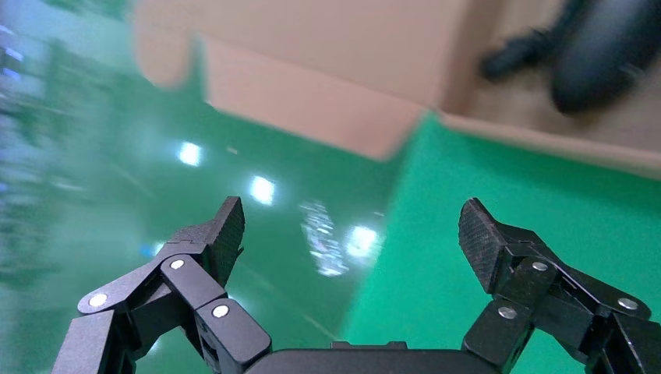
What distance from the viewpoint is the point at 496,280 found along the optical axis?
12.5 centimetres

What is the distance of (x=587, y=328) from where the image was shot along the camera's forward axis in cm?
9.6

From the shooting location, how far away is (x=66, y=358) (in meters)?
0.075

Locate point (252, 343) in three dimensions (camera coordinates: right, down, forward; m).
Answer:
(-0.017, 0.036, 0.077)

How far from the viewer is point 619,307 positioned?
0.091 metres

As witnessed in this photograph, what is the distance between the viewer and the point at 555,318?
103mm

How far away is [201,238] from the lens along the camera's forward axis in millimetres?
120

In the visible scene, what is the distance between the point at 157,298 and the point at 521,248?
11.8 centimetres

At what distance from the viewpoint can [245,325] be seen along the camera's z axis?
0.268 feet

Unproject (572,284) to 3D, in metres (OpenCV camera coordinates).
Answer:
(0.074, 0.029, 0.101)

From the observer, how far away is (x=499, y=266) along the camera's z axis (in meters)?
0.121

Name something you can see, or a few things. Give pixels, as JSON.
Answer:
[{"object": "box", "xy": [327, 102]}]
